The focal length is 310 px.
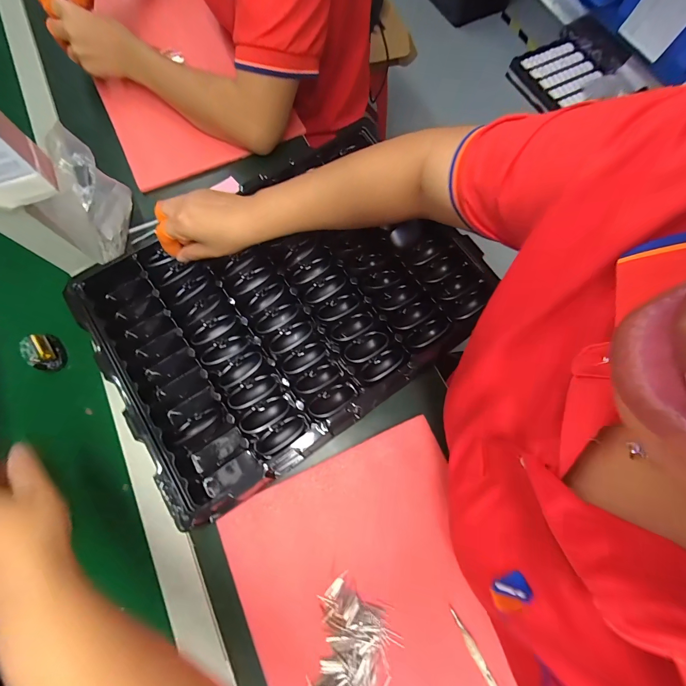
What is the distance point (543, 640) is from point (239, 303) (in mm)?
394

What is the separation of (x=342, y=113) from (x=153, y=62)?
0.33 metres

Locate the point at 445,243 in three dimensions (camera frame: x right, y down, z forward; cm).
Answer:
(14.1, -13.6, 42.9)

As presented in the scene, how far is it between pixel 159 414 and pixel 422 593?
34.9cm

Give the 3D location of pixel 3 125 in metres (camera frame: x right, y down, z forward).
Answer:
(-0.301, -0.193, 0.278)

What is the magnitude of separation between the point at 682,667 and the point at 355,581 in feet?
0.93

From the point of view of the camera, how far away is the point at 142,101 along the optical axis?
1.673 feet

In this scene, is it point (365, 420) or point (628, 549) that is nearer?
point (628, 549)

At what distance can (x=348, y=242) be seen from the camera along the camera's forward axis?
43.3 centimetres

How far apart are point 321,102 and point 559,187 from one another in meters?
0.51

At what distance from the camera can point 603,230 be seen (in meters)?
0.19

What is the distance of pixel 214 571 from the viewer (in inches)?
14.09

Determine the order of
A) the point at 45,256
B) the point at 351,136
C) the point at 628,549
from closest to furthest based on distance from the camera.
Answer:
the point at 628,549
the point at 45,256
the point at 351,136

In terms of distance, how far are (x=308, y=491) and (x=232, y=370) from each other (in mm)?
168

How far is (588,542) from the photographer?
165 millimetres

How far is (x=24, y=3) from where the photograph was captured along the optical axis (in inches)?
22.40

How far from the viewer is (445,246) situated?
1.412 ft

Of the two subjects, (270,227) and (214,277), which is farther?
(214,277)

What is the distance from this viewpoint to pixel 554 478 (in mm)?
206

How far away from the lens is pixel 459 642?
316 mm

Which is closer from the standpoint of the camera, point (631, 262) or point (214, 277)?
point (631, 262)

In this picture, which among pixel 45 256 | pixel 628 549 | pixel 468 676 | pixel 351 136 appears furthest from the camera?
pixel 351 136

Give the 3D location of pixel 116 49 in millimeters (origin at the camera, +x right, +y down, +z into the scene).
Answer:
(-325, -422, 450)
